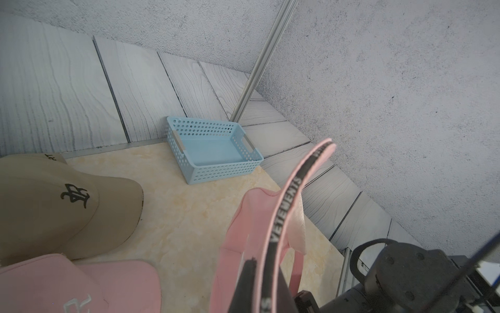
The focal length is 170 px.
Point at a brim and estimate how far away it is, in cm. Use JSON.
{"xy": [112, 225], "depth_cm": 33.4}
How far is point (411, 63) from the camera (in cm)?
48.1
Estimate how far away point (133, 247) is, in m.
0.350
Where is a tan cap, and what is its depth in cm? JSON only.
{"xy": [70, 212], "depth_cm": 28.8}
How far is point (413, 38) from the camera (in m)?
0.467
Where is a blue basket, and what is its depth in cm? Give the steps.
Position in the image: (216, 152)
Edges: (210, 120), (220, 178)
Size in the image = √((220 − 210)² + (178 − 120)²) = 59 px
Physical size ≈ 21.0 cm
Depth = focal length × physical size / size in the image = 170 × 21.0 / 59 = 60.5 cm
